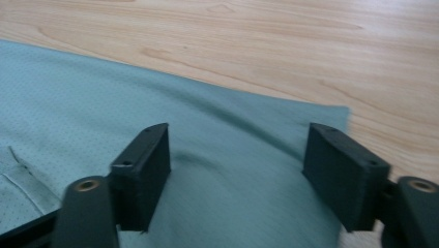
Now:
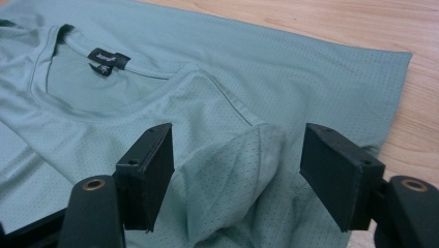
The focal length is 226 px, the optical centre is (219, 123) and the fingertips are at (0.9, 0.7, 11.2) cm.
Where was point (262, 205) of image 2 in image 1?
out of view
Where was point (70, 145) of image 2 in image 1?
out of view
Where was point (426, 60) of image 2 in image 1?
[362, 105]
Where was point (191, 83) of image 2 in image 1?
out of view
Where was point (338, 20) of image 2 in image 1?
[244, 46]
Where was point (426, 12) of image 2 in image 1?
[350, 31]
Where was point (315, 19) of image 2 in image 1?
[213, 45]
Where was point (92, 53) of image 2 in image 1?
out of view
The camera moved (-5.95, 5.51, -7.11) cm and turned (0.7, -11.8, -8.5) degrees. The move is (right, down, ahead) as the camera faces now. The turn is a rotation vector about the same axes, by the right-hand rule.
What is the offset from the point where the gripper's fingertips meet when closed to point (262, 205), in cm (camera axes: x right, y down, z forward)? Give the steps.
In image 1: out of view, so can't triangulate
Estimated depth ≈ 11.0 cm
Right of the camera = (x - centre x) · depth / focal length = (262 - 219) · 11.0 / 226 = 2.1 cm
Down from the camera = (y - centre y) · depth / focal length = (205 - 123) · 11.0 / 226 = 4.0 cm
Offset = (right, down, depth) - fingertips = (2.1, 4.0, 11.0) - (0.9, 0.7, 11.2) = (1.2, 3.3, -0.2) cm
Would the fingertips close on that exact spot? no
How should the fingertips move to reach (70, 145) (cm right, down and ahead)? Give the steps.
In image 1: out of view, so can't triangulate
Estimated depth ≈ 17.5 cm
Right of the camera = (x - centre x) · depth / focal length = (70 - 219) · 17.5 / 226 = -11.5 cm
Down from the camera = (y - centre y) · depth / focal length = (145 - 123) · 17.5 / 226 = 1.7 cm
Offset = (right, down, depth) - fingertips = (-11.5, 1.7, 17.5) - (0.9, 0.7, 11.2) = (-12.4, 1.0, 6.3) cm
Would the fingertips close on that exact spot? no
